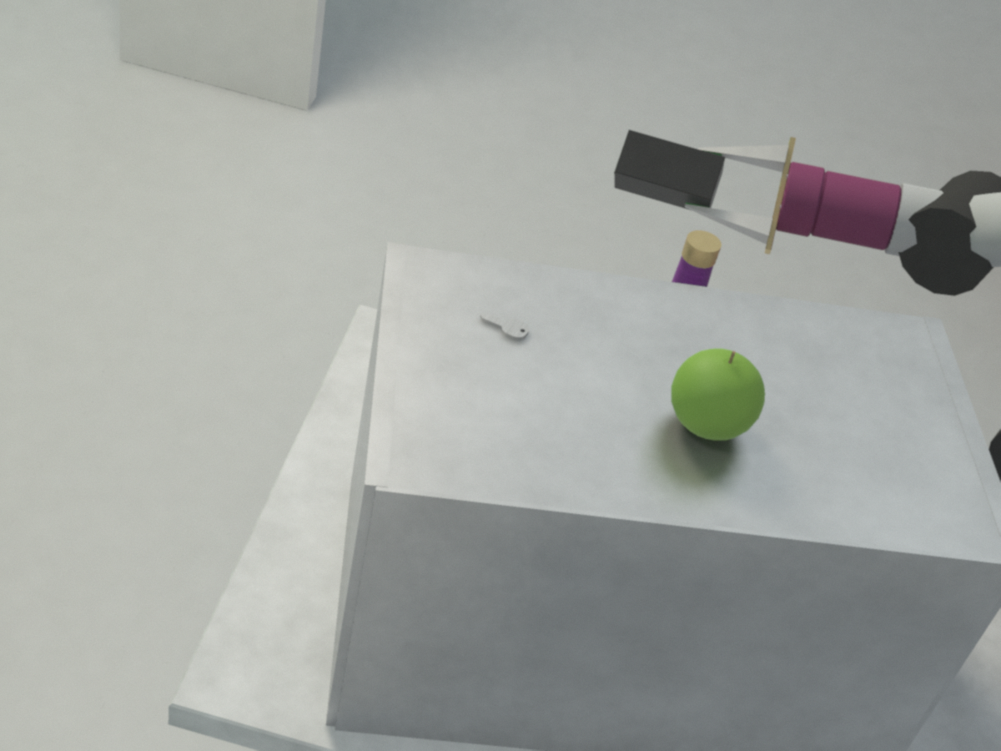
Q: Can you tell how far the box at (667, 171) is from the camera?
A: 1.46 meters
Q: Please report the distance between the lens and the surface at (57, 722).
A: 1.99 meters
Q: Measure how far the surface at (993, 248) and the surface at (877, 627) are from each other.
A: 0.49 meters
